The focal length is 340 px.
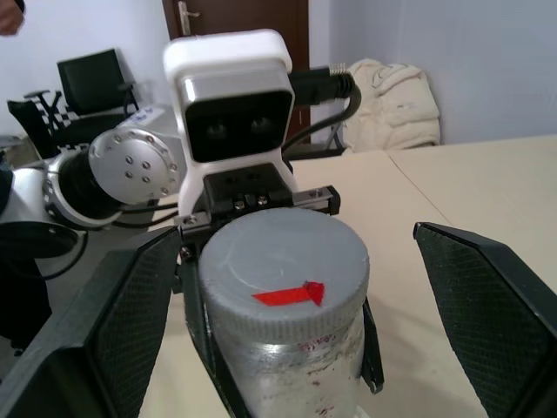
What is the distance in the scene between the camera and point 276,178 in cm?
15.4

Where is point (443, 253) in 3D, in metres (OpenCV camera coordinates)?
(0.045, 0.013, 0.088)

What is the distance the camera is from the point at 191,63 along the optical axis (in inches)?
4.53

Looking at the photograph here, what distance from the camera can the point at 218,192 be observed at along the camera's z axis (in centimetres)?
14.6

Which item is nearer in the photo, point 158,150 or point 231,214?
point 231,214

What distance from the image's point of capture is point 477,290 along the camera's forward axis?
0.07 metres

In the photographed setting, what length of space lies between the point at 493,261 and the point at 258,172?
0.10 metres

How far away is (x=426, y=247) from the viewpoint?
0.10 m

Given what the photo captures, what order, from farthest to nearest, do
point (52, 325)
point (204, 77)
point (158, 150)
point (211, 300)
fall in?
point (158, 150)
point (204, 77)
point (211, 300)
point (52, 325)

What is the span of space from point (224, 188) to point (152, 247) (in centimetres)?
7.1

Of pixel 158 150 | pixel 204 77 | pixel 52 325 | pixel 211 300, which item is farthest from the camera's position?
pixel 158 150

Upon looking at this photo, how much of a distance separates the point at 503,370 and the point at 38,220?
0.30 meters

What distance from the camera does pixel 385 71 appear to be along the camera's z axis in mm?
1036

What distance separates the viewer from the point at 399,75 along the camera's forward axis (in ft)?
3.27

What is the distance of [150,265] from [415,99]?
1028mm

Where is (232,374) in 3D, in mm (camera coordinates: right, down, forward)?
(-11, 50, 99)

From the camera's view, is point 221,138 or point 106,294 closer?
point 106,294

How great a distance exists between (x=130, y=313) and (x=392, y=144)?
39.25 inches

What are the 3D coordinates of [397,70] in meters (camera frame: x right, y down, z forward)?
(0.373, -0.389, 1.007)

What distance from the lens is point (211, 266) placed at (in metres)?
0.09

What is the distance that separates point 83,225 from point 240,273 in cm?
23.7

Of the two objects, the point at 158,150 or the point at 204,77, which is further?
the point at 158,150

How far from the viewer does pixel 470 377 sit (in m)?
0.08
